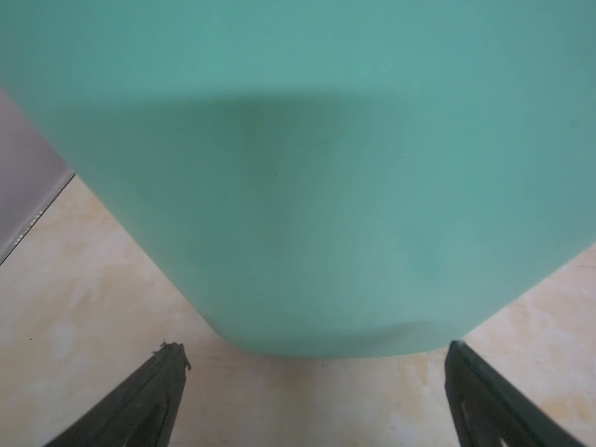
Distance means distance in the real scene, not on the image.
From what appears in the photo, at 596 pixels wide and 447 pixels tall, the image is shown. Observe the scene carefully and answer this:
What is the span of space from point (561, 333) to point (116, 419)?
0.243m

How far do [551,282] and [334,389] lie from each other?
6.97 inches

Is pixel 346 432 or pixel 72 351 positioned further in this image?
pixel 72 351

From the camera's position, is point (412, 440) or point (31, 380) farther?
point (31, 380)

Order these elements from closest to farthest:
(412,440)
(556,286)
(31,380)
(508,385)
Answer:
(508,385)
(412,440)
(31,380)
(556,286)

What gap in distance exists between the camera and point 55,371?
0.173 meters

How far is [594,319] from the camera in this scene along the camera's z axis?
0.597ft

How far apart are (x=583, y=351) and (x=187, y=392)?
0.796 feet

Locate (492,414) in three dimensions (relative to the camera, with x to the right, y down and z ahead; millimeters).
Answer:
(51, 46, 72)

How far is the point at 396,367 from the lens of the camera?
169 mm

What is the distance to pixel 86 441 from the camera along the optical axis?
2.40 inches

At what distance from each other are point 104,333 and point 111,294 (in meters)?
0.026

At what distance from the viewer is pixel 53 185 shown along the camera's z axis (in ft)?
0.901

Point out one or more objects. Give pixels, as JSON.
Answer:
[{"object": "teal bin", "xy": [296, 140]}]

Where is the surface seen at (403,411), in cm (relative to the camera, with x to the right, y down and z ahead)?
(5.9, 9.7, 15.6)

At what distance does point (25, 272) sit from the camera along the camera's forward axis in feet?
0.703

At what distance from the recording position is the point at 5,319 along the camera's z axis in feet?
0.633

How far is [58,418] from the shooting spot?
15.9 cm
